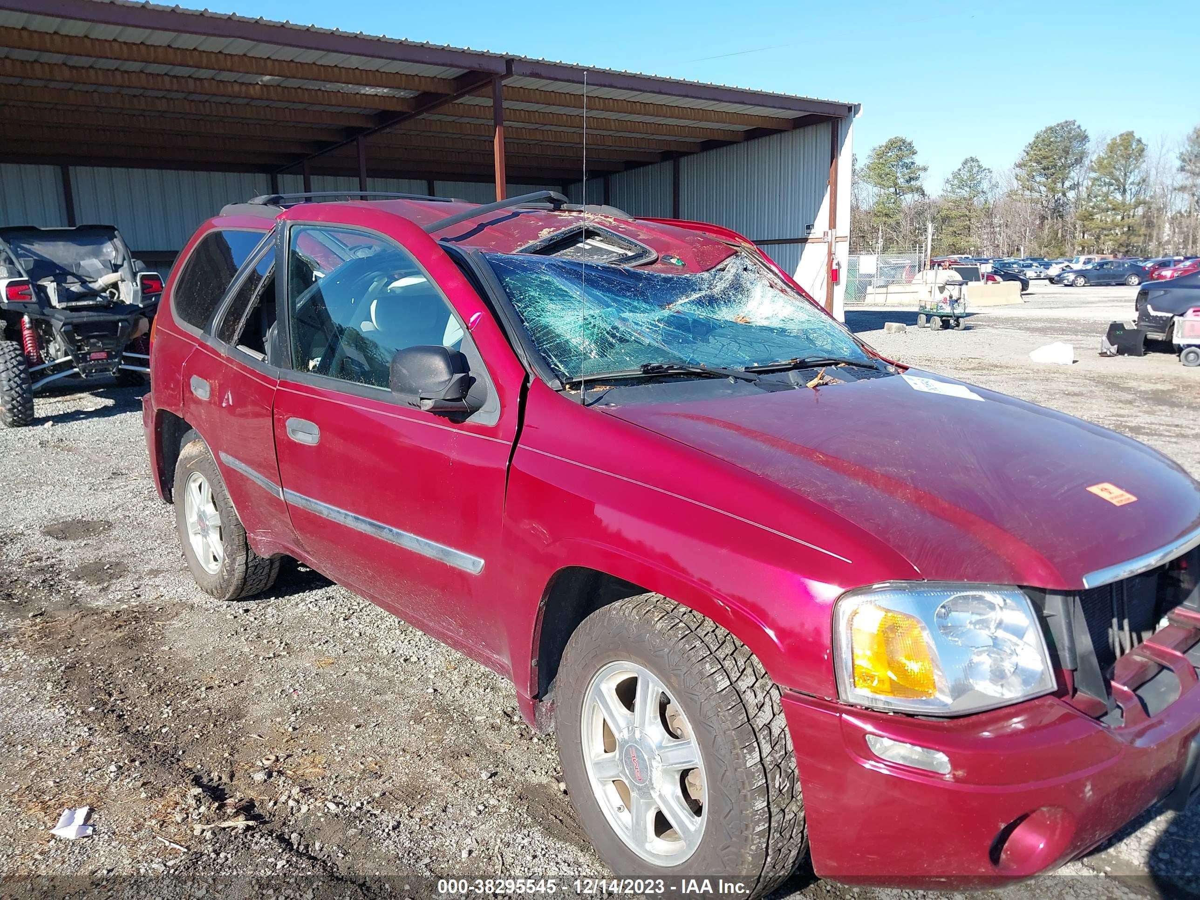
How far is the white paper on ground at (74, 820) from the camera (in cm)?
258.0
